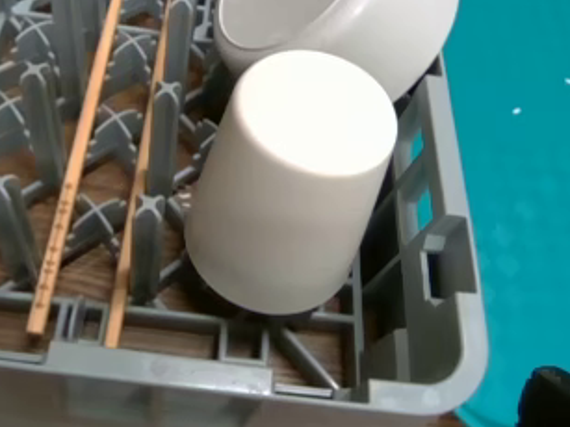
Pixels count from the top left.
Operator: How do pixel (504, 212) and pixel (251, 171) compare, which is closer to the camera?
(A) pixel (504, 212) (B) pixel (251, 171)
Robot: (B)
Operator: From pixel (82, 416), how far is pixel (247, 223)?
(A) 1.9 cm (B) 8.7 cm (C) 3.1 cm (D) 5.2 cm
Robot: (B)
Operator: Order pixel (440, 245) and pixel (528, 279) by distance to the camera: which is closest?
(A) pixel (528, 279) (B) pixel (440, 245)
Robot: (B)
Operator: Roughly how far is pixel (440, 245) from pixel (528, 279) in the actual scene?
(A) 24.6 cm (B) 12.3 cm
Robot: (B)
Operator: Report the depth value at pixel (247, 223).
(A) 41.2 cm (B) 5.3 cm (C) 10.5 cm (D) 20.8 cm
Robot: (D)
Operator: Find the distance between pixel (2, 225) and the camera.
(A) 9.8 cm (B) 20.9 cm (C) 44.3 cm
Robot: (B)
